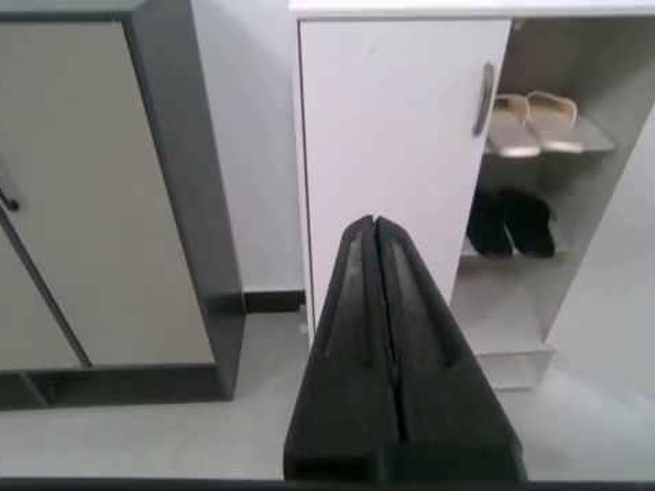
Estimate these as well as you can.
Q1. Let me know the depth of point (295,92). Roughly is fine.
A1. 52 centimetres.

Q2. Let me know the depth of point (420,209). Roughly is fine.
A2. 63 centimetres.

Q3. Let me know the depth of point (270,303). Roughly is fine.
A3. 108 centimetres.

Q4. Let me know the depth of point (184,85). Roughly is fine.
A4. 66 centimetres.

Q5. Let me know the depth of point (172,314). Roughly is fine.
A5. 75 centimetres.

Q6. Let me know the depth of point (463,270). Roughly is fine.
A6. 98 centimetres.

